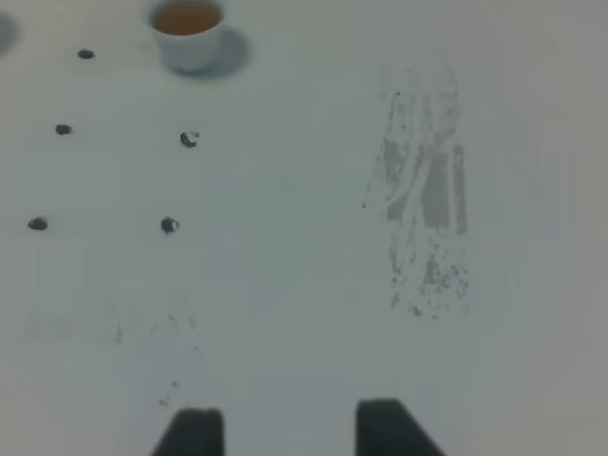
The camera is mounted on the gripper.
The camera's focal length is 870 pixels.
### What distance is the spot at (61, 137) from the camera at? Measure in centimeters. Reply in plain English.
Around 52.5 centimeters.

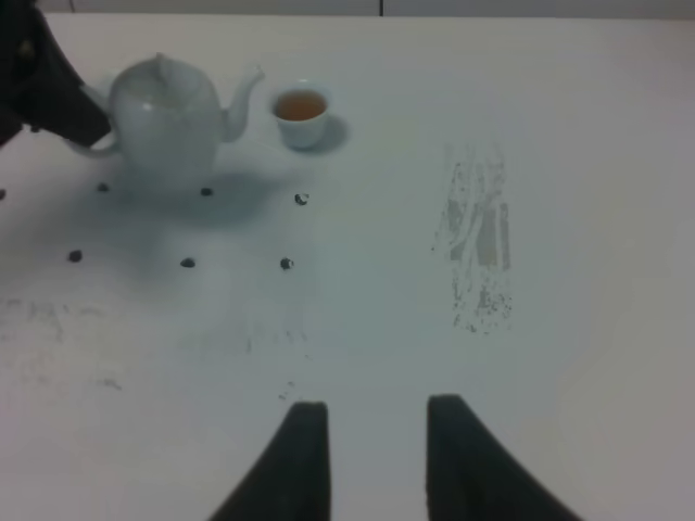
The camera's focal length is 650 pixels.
### What distance is the teapot near (168, 107) from the camera at? Measure in centimeters. Reply in plain English.
Around 42.2 centimeters.

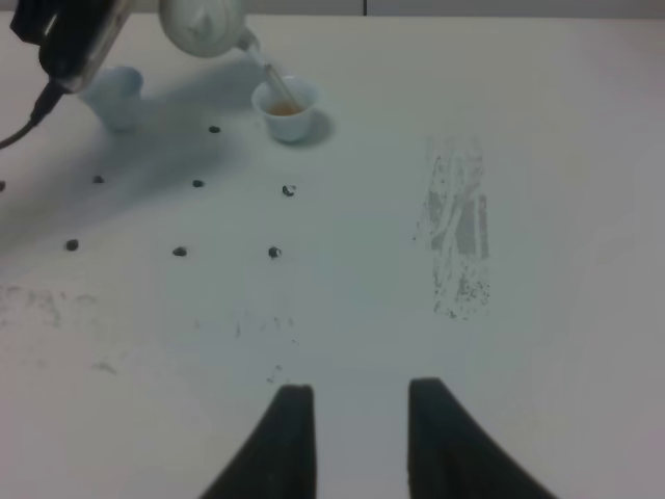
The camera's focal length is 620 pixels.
### What distance is the spot at (334, 284) from the camera at? Measure in centimeters. Reply in plain English.
Around 45.9 centimeters.

